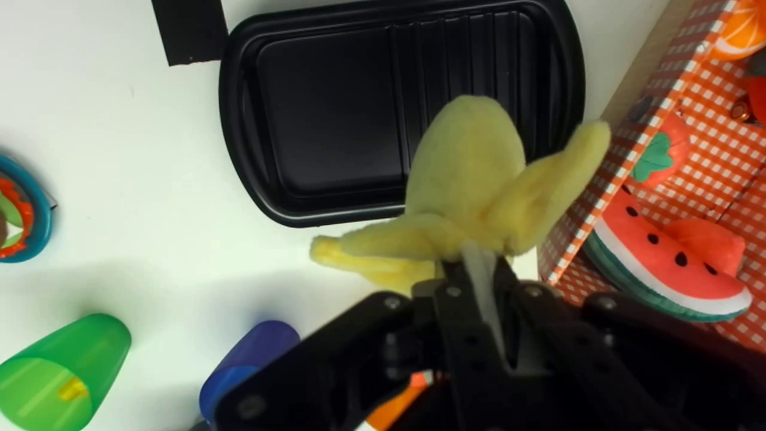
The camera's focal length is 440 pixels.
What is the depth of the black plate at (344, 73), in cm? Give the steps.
Physical size ≈ 25.9 cm
Edges: (222, 127), (584, 85)
Size in pixels = sqrt((584 - 222)^2 + (127 - 85)^2) = 364 px
Distance from the camera = focal length * physical size / size in pixels = 440 * 25.9 / 364 = 31.3 cm
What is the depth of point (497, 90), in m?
0.332
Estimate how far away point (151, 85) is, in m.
0.339
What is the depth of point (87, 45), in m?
0.329
